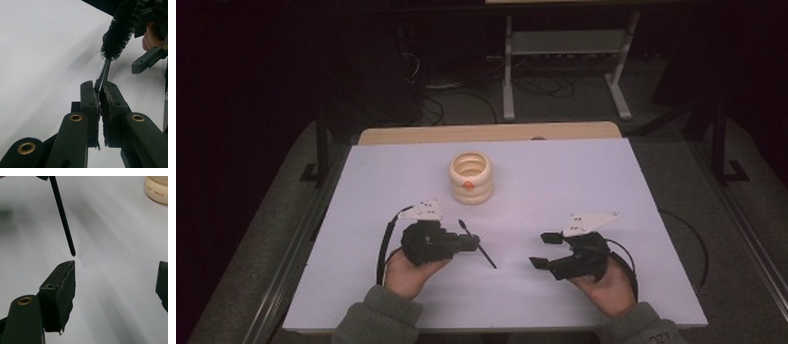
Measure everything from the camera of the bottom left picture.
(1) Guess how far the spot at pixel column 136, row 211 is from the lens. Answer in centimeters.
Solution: Around 24.7 cm.
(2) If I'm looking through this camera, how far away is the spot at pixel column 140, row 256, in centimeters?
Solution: That's 19.2 cm.
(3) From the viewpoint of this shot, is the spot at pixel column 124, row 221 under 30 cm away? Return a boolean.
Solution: True
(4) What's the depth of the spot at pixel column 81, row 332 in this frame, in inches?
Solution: The spot at pixel column 81, row 332 sits about 6.0 in away.
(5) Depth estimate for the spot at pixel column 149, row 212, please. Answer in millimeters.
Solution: About 239 mm from the camera.
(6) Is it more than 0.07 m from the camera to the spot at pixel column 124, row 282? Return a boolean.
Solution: True
